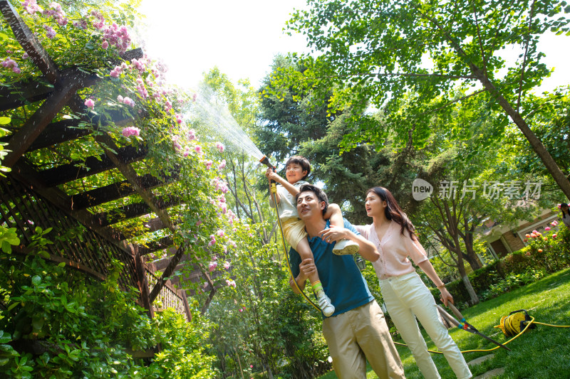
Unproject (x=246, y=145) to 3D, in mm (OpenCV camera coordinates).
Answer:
(-399, -454, 3654)

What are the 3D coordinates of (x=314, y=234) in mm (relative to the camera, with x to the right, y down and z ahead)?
(184, 279, 2209)

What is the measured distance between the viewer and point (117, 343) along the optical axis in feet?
11.2

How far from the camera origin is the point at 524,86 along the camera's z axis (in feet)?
17.4

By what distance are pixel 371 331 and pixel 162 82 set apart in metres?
3.02

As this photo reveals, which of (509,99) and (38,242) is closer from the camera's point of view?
(38,242)

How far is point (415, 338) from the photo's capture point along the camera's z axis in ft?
8.59

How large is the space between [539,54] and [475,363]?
4303 millimetres

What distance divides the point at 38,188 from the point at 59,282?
885mm

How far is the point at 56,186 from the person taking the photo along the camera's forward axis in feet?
11.3

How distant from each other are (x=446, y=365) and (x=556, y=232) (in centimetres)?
1001

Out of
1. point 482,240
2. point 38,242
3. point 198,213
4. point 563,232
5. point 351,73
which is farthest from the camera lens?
point 482,240

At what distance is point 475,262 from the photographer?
15.0 metres

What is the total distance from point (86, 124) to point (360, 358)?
2.47 meters

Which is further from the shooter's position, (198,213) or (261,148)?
(261,148)

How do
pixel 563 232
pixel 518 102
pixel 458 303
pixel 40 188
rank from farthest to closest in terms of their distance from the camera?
pixel 458 303, pixel 563 232, pixel 518 102, pixel 40 188

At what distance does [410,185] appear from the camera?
1186cm

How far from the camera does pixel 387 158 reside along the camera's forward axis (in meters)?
12.6

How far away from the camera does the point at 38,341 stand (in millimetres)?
2287

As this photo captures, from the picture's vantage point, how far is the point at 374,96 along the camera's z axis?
667 cm

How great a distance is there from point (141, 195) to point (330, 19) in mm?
4520

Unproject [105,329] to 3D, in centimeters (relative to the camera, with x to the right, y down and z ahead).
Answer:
(-163, 128, 323)

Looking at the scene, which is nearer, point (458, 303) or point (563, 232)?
point (563, 232)
